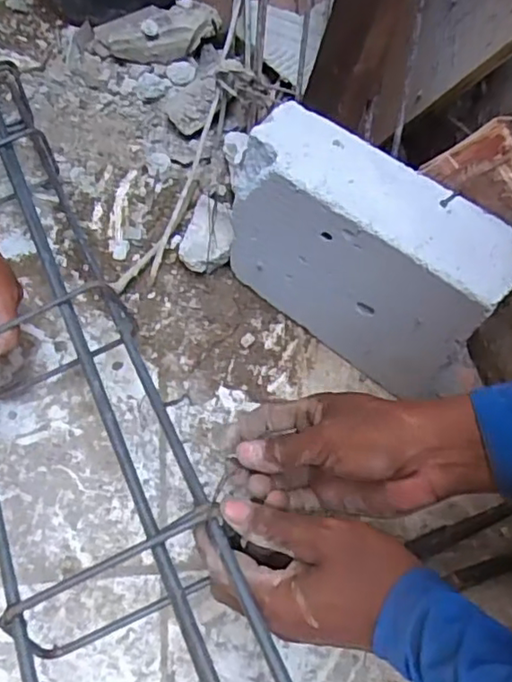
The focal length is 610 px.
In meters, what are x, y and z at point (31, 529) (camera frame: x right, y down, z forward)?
(-0.189, 0.157, 0.525)

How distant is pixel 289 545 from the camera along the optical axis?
381 mm

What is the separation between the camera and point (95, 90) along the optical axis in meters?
0.769

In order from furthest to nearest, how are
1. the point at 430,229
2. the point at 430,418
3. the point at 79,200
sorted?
the point at 79,200, the point at 430,229, the point at 430,418

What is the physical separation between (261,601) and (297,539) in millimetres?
40

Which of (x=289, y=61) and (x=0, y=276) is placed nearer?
(x=0, y=276)

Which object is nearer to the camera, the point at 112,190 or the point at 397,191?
the point at 397,191

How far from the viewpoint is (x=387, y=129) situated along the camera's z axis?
0.641 metres

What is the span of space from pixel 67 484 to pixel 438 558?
32.3cm

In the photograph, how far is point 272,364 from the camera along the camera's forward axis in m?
0.618

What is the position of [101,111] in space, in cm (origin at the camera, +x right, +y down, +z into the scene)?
(-20.0, -29.8, 76.2)

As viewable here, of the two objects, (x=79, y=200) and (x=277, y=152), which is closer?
(x=277, y=152)

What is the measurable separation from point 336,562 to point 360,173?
0.284 m

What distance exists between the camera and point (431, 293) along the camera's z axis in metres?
0.461

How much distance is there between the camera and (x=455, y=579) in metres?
0.523

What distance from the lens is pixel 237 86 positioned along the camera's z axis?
0.668 meters

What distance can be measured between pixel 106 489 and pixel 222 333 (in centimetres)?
18.6

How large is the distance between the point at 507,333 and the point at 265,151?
0.901ft

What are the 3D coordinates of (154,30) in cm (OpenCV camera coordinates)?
(-13.1, -40.4, 75.4)

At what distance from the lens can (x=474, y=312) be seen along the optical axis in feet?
1.452

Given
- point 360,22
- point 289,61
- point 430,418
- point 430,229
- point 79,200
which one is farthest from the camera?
point 289,61

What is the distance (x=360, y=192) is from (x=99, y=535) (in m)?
0.356

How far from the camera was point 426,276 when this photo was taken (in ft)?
1.479
